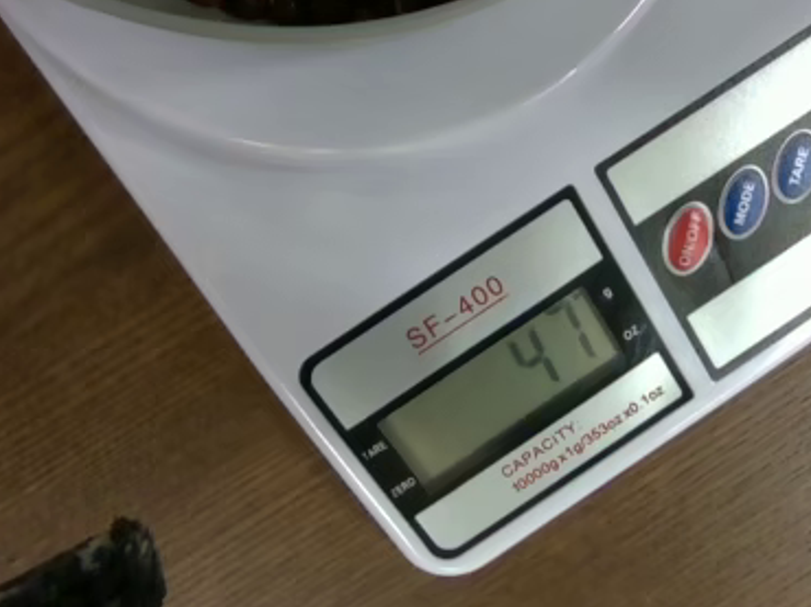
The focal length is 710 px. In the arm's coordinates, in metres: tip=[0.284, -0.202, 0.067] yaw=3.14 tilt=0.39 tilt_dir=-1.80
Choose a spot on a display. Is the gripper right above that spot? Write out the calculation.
Display: at (557, 351)
Where the gripper would land: (477, 458)
Gap right in the picture ~ 0.017 m
Gap up in the picture ~ 0.024 m
Picture right, in the arm's axes = (cos(yaw), sin(yaw)) = (cos(3.14), sin(3.14)) = (-1.000, 0.002)
Picture up, in the arm's axes = (-sin(yaw), cos(yaw)) = (-0.002, -1.000)
Move = gap right * picture right + gap up * picture up = 0.017 * (-1.000, 0.002) + 0.024 * (-0.002, -1.000) = (-0.017, -0.024) m
New position = tip + move = (0.284, -0.202) + (-0.017, -0.024) = (0.267, -0.226) m
Distance to move = sqrt((-0.017)**2 + (-0.024)**2) = 0.029 m
Lined up (within 0.02 m)? 0.029 >= 0.02, so no
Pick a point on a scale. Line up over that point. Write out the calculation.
Scale: at (522, 204)
Where the gripper would land: (477, 458)
Gap right in the picture ~ 0.009 m
Gap up in the picture ~ 0.054 m
Picture right, in the arm's axes = (cos(yaw), sin(yaw)) = (cos(3.14), sin(3.14)) = (-1.000, 0.002)
Picture up, in the arm's axes = (-sin(yaw), cos(yaw)) = (-0.002, -1.000)
Move = gap right * picture right + gap up * picture up = 0.009 * (-1.000, 0.002) + 0.054 * (-0.002, -1.000) = (-0.009, -0.054) m
New position = tip + move = (0.284, -0.202) + (-0.009, -0.054) = (0.275, -0.256) m
Distance to move = sqrt((-0.009)**2 + (-0.054)**2) = 0.055 m
Lined up before the move (within 0.02 m)? 0.055 >= 0.02, so no
